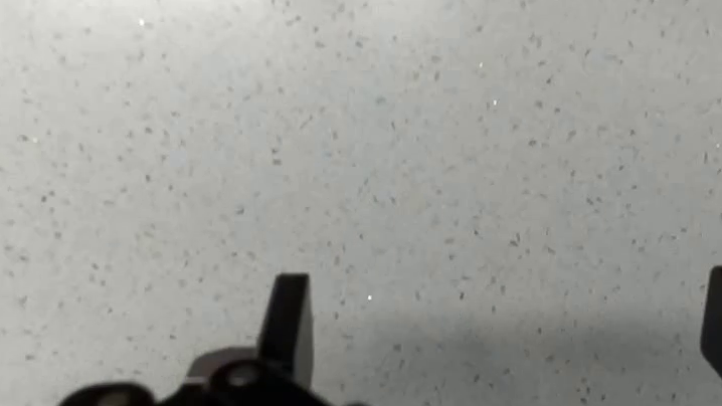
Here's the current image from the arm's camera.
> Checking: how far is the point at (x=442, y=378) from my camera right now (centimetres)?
roughly 29.3 cm
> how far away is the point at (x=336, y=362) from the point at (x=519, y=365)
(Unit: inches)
roughly 2.9 in
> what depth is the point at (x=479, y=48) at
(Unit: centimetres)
roughly 28.8 cm
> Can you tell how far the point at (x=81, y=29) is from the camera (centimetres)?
roughly 27.4 cm
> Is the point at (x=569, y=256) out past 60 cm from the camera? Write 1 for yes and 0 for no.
0
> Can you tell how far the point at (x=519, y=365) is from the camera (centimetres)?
roughly 29.6 cm
